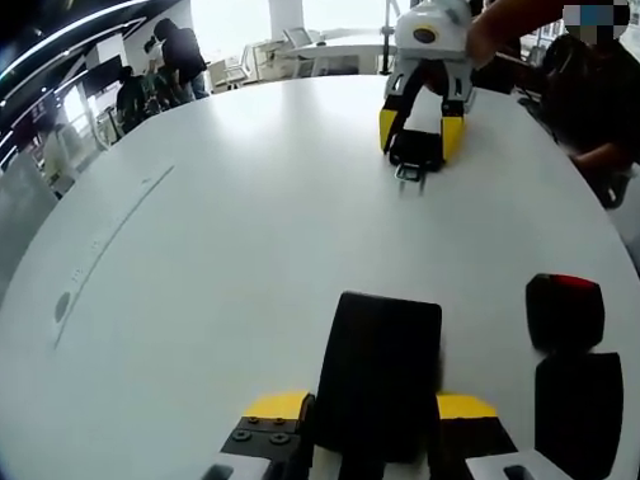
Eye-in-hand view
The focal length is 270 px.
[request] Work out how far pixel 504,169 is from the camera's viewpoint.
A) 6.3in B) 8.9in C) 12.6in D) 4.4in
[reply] B)
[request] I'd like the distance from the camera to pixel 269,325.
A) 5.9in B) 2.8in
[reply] A)
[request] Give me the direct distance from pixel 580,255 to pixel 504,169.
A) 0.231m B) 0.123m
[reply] B)
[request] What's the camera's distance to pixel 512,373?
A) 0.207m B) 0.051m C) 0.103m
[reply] C)
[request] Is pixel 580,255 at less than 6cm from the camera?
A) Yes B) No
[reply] B)
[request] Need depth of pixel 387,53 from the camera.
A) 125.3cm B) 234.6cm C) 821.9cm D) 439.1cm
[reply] A)
